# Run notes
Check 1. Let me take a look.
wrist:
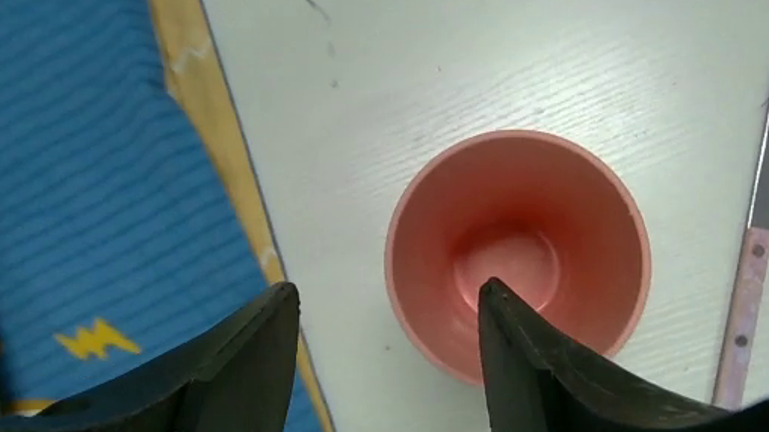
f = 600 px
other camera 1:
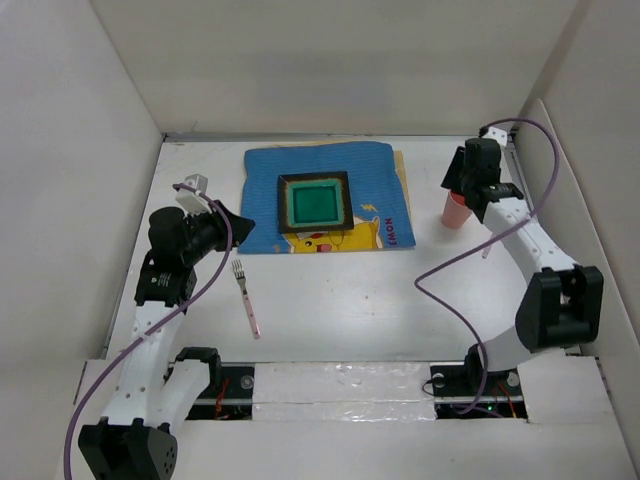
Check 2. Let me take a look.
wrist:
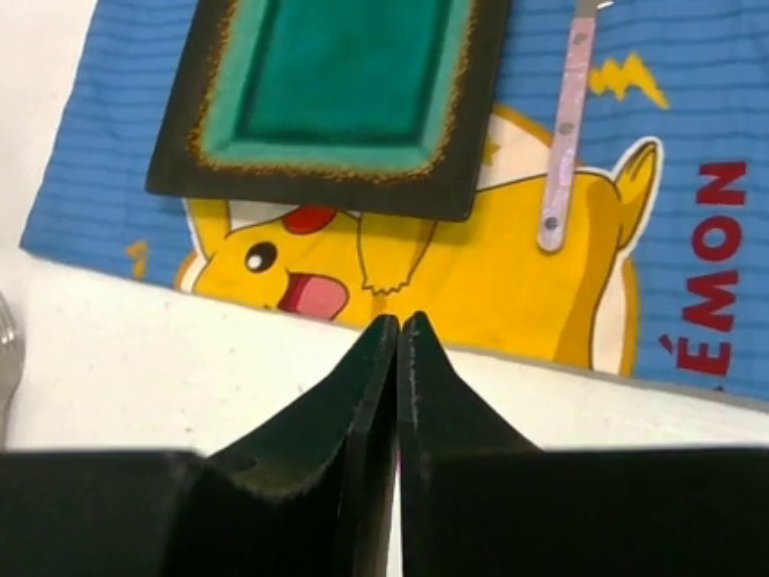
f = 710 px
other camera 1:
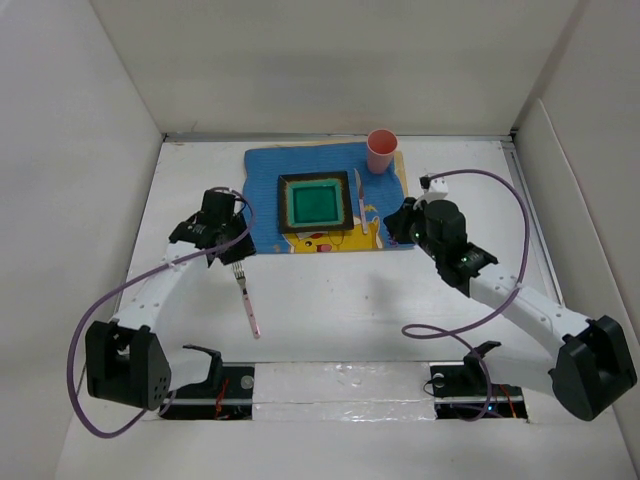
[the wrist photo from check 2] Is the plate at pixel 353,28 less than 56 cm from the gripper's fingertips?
yep
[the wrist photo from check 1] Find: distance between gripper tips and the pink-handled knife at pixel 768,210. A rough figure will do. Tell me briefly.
Roughly 25 cm.
